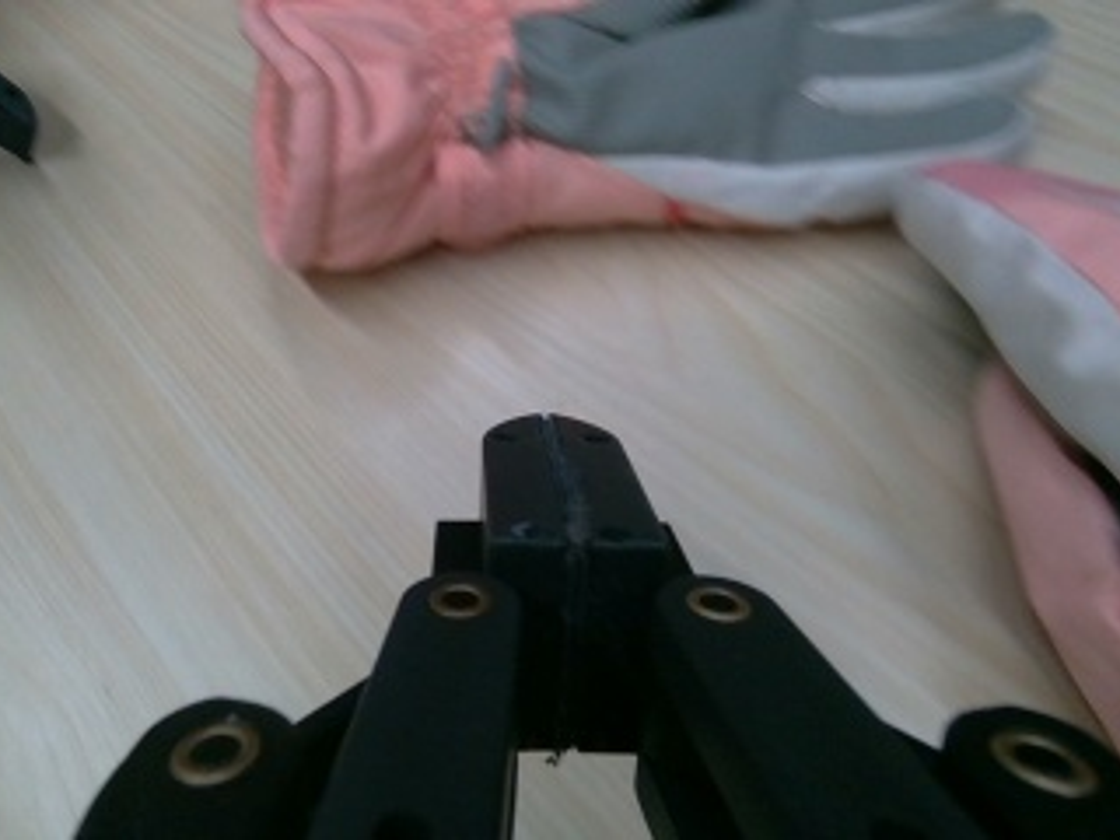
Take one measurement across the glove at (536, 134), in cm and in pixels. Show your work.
Actual size ≈ 18.3 cm
Endpoints: (257, 134), (1023, 134)
Size in pixels = 1023 - 257 = 766 px
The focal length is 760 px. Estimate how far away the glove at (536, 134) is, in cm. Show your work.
Distance = focal length · actual size / size in pixels = 760 · 18.3 / 766 = 18.2 cm
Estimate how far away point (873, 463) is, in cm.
16.5
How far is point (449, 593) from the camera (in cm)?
7.4
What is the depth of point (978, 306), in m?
0.141
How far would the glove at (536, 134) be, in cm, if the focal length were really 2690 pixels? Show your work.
Distance = focal length · actual size / size in pixels = 2690 · 18.3 / 766 = 64.3 cm
